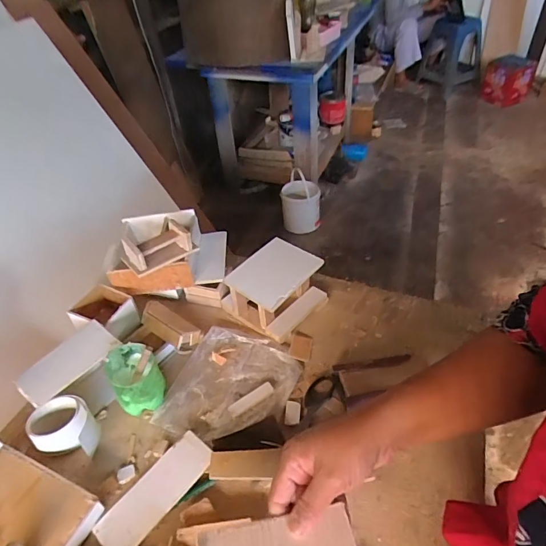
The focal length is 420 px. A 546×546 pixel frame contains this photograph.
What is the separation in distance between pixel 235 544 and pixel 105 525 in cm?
16.1

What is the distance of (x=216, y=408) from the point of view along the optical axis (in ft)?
1.689

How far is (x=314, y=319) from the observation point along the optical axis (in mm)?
614

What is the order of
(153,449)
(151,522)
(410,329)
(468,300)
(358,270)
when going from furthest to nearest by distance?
(358,270) → (468,300) → (410,329) → (153,449) → (151,522)

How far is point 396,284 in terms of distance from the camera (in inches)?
89.24

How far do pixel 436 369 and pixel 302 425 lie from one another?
181 mm

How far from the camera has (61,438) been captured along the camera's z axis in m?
0.458

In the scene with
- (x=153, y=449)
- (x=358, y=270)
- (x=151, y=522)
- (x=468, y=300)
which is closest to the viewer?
(x=151, y=522)

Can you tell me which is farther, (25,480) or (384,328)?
(384,328)

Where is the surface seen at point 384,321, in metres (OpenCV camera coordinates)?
(0.162, 0.071, 0.605)

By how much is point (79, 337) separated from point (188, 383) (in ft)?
0.490

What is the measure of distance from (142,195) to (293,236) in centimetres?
147.2

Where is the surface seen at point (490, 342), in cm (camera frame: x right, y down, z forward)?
(19.8, 6.3, 37.9)

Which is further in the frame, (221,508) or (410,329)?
(410,329)

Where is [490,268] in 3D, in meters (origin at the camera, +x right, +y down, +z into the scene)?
(1.064, -0.024, 2.037)

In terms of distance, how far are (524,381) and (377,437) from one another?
0.141m

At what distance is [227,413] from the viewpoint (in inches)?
19.98

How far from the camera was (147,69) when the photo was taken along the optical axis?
253.2 cm

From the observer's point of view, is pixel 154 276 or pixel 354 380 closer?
pixel 354 380

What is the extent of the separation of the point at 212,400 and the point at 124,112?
4.992 feet

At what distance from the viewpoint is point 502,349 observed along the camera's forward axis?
36.8cm

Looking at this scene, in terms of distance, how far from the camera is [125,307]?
0.588 meters

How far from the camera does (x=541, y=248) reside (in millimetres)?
2096
